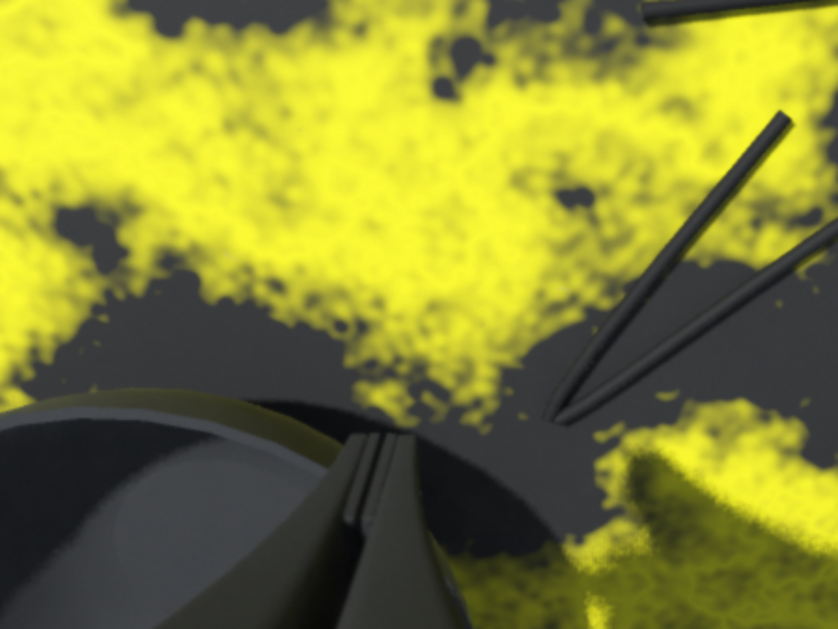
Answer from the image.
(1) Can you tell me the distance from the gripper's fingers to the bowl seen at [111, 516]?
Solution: 161mm
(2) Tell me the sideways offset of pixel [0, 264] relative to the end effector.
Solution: 125mm left
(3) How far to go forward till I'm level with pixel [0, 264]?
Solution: 90mm
